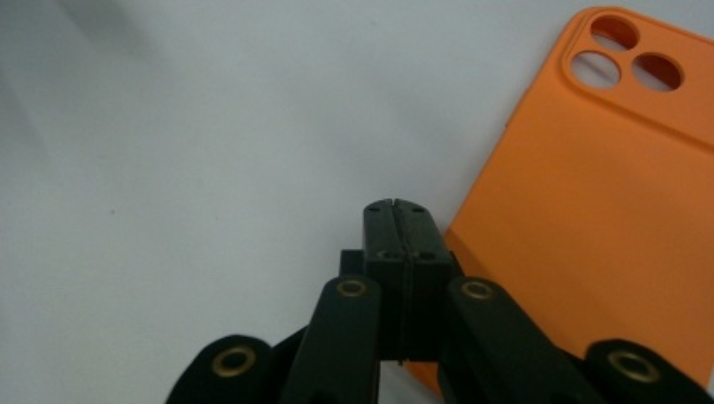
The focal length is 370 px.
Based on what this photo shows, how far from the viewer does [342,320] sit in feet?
0.20

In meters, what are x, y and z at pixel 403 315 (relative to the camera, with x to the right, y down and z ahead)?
(0.009, 0.023, 0.075)

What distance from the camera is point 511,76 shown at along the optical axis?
14.2 centimetres

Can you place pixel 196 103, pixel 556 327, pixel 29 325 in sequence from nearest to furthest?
pixel 556 327 → pixel 29 325 → pixel 196 103

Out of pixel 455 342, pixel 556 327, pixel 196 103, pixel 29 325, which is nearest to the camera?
pixel 455 342

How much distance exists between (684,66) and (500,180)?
0.08 m

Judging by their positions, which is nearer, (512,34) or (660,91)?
(660,91)

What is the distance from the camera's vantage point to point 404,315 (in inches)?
2.94

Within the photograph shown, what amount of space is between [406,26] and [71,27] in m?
0.16

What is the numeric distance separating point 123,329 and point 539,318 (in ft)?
0.41

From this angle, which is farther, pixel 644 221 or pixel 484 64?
pixel 484 64

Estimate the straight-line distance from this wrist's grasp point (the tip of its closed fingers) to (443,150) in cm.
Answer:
3.9

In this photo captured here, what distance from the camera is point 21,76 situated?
0.16 meters

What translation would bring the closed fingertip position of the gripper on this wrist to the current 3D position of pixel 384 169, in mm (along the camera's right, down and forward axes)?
(1, -18, 18)

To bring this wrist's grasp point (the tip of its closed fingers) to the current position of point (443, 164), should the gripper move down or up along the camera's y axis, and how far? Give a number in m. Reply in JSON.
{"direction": "up", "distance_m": 0.020}

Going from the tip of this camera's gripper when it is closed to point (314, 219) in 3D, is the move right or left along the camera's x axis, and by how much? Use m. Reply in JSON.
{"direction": "left", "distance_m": 0.024}

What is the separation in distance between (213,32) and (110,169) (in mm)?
74

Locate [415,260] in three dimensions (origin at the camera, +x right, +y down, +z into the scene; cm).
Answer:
(1.2, 1.2, 7.4)

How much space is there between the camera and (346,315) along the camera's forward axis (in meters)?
0.06

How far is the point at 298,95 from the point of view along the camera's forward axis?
146 millimetres

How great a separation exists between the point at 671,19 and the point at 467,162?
10.8cm

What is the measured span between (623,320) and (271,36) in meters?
0.16

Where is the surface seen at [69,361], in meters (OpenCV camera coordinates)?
(-0.090, 0.050, 0.114)

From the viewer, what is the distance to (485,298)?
67mm

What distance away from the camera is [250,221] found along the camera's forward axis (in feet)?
0.42

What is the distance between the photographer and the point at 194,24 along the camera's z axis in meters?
0.17

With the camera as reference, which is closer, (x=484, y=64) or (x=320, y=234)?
(x=320, y=234)
